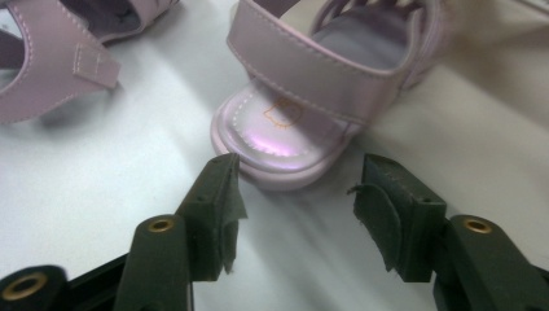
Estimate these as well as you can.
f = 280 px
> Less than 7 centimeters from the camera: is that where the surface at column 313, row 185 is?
nope
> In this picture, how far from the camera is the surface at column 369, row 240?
The camera is 12.2 centimeters from the surface at column 369, row 240.
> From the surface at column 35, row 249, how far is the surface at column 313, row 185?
About 11.6 centimeters apart.
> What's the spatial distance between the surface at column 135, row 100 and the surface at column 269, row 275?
It comes to 11.7 centimeters.
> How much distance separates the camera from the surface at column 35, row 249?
Its depth is about 10.7 centimeters.
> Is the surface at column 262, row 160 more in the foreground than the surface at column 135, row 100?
yep
